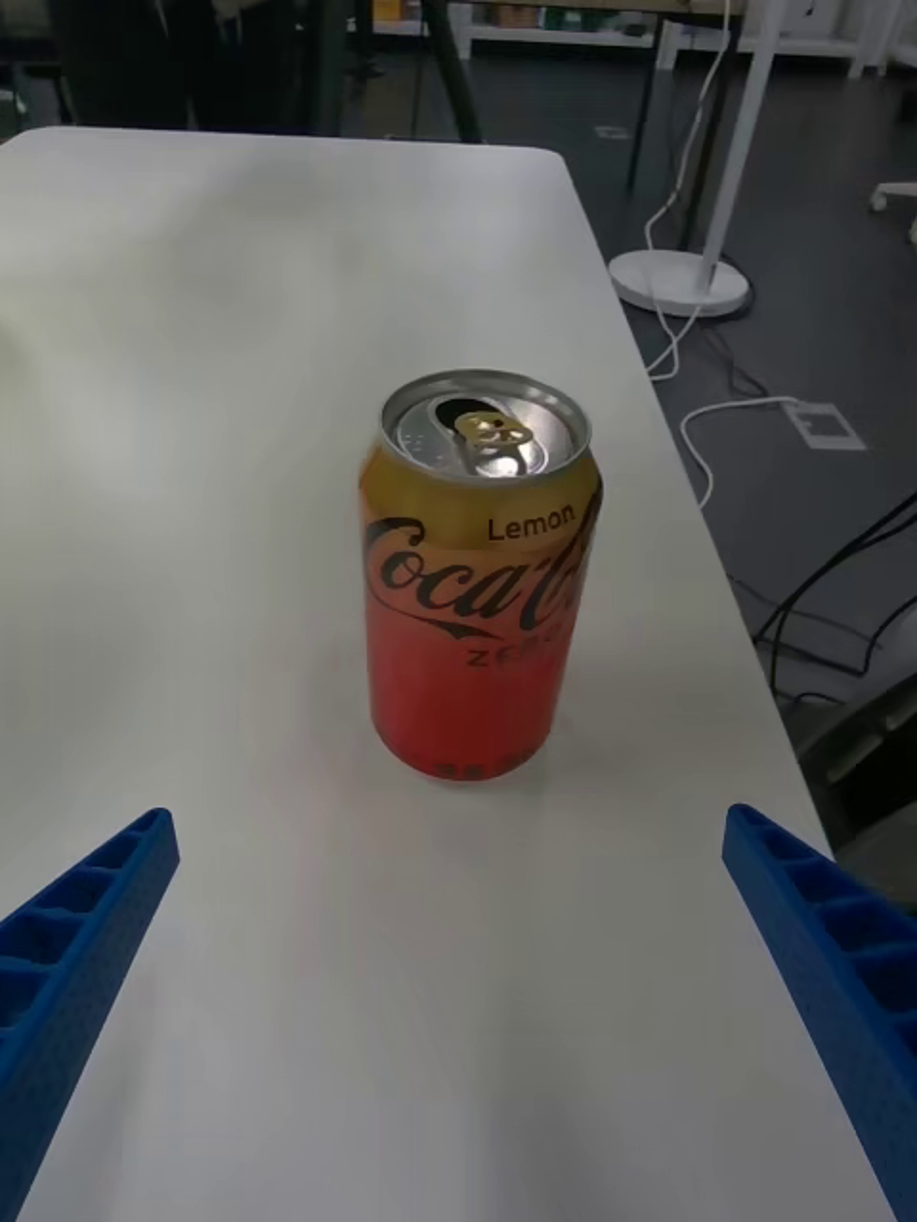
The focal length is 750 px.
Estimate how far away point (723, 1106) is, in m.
0.187
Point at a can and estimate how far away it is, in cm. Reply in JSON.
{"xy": [478, 524], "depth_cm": 17.9}
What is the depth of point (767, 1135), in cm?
18.3
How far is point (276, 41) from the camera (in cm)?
132.0
